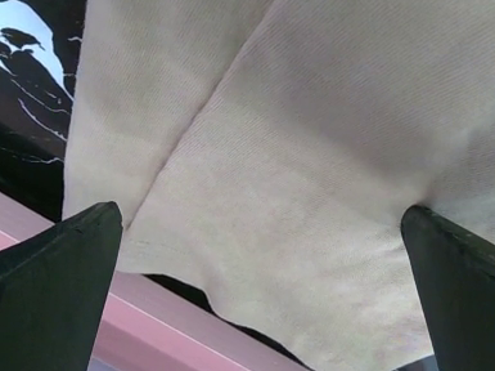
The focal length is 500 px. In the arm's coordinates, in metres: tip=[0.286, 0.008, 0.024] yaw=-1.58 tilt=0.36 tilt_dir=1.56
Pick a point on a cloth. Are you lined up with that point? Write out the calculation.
Cloth: pixel (342, 31)
Going straight down, the gripper lands at: (273, 192)
Error right in the image ~ 0.013 m
Error up in the image ~ 0.060 m
Image right, in the arm's axes = (cos(yaw), sin(yaw)) = (cos(-1.58), sin(-1.58)) = (-0.009, -1.000)
Image up, in the arm's axes = (-sin(yaw), cos(yaw)) = (1.000, -0.009)
Move = error right * image right + error up * image up = 0.013 * (-0.009, -1.000) + 0.060 * (1.000, -0.009) = (0.060, -0.014) m
New position = tip + move = (0.286, 0.008) + (0.060, -0.014) = (0.346, -0.006) m
Length of the move = sqrt(0.060**2 + (-0.014)**2) = 0.062 m
Lined up (within 0.02 m)? 0.062 >= 0.02, so no
